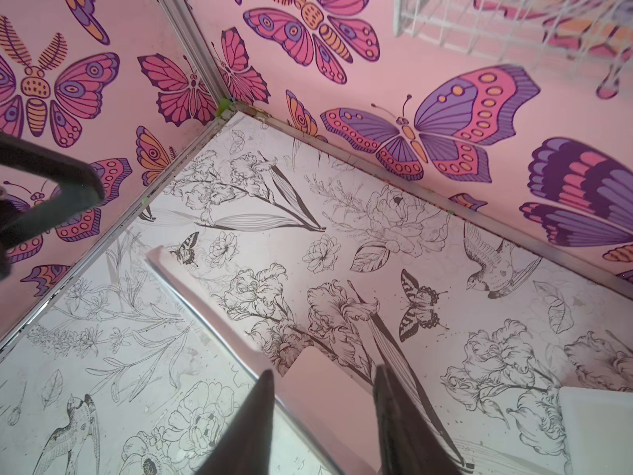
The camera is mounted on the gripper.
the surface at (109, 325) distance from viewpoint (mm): 460
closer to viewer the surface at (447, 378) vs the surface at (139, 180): surface at (447, 378)
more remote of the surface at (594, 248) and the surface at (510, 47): surface at (594, 248)
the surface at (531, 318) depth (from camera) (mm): 353
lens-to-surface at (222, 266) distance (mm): 467
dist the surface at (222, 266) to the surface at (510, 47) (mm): 468
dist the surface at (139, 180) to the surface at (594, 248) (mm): 834
